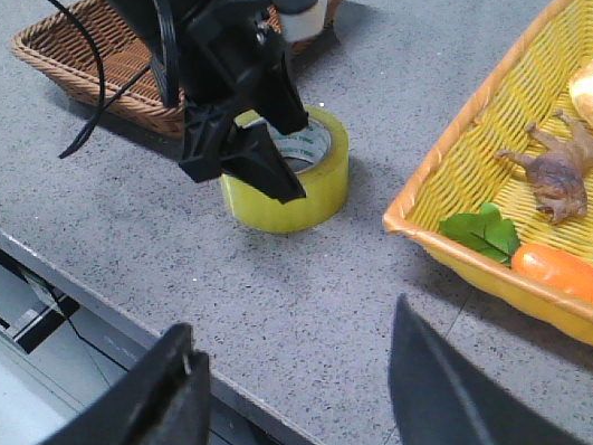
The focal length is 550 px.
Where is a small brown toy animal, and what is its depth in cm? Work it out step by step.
Location: (554, 173)
Edges: (527, 124), (587, 201)
Size in pixels = √((587 − 527)² + (201 − 124)²) = 98 px
Physical size ≈ 7.5 cm
Depth = focal length × physical size / size in pixels = 550 × 7.5 / 98 = 42.1 cm
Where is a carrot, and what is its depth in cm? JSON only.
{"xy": [560, 268], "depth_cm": 34.5}
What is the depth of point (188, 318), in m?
0.393
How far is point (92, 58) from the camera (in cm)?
62.7
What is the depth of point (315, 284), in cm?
40.6
